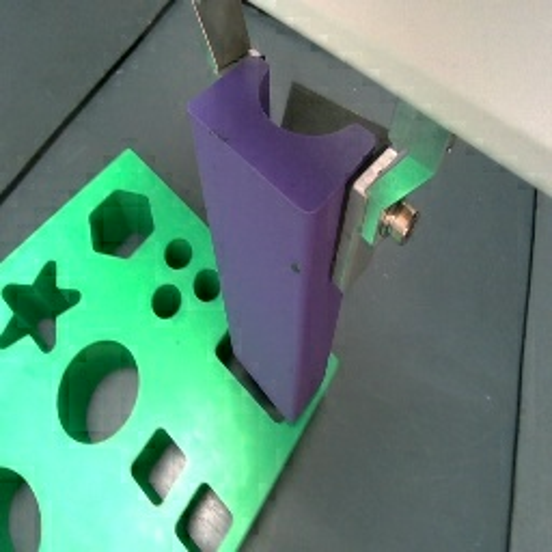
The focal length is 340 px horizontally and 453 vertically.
Q: depth of point (337, 389) relative to point (384, 59), how much more
[a] 11cm
[b] 46cm
[c] 22cm
[d] 5cm
A: c
Q: Need depth of point (37, 531) from the camera.
[a] 47cm
[b] 23cm
[c] 33cm
A: b
Q: Please tell me the depth of point (328, 141) as seen from the camera.
[a] 8cm
[b] 12cm
[c] 5cm
A: b
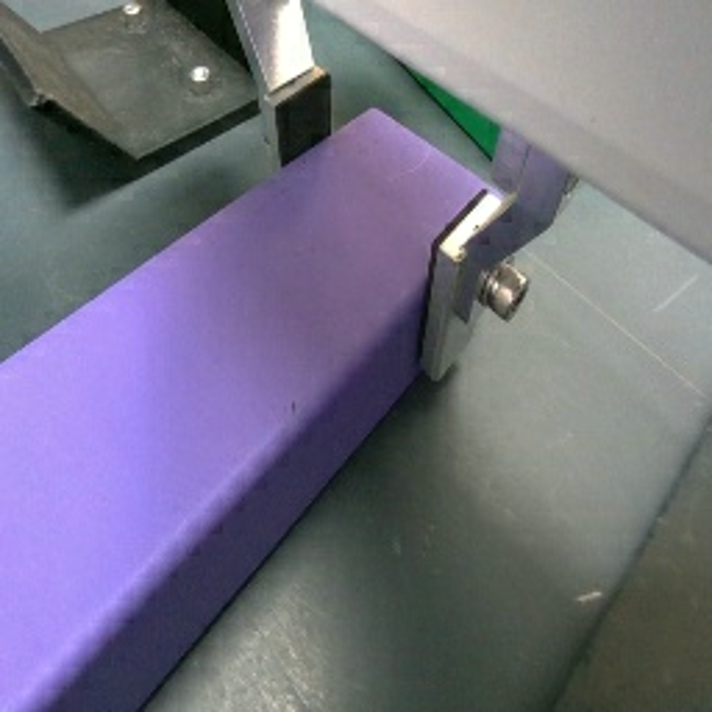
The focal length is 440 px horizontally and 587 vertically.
Q: Need depth of point (204, 118) from the camera.
[a] 20cm
[b] 42cm
A: a
Q: Please tell me the depth of point (454, 418) as seen from the camera.
[a] 6cm
[b] 29cm
[c] 14cm
[d] 3cm
A: c
